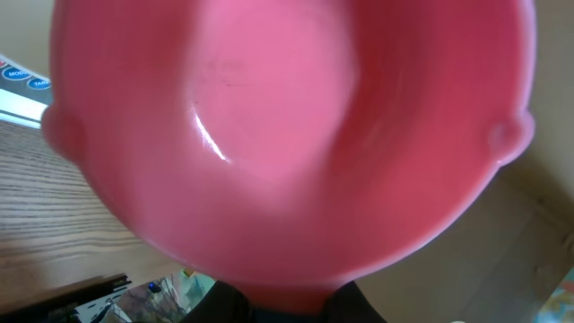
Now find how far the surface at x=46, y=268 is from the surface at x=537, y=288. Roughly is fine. around 94 cm
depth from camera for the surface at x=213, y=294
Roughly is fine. around 6 cm
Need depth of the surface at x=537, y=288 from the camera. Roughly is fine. around 67 cm
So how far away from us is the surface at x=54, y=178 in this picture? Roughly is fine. around 28 cm
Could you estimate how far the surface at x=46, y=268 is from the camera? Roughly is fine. around 36 cm
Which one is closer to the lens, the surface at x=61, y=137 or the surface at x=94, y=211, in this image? the surface at x=61, y=137
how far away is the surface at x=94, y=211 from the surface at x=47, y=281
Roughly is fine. around 12 cm
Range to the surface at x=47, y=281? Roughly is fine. around 37 cm
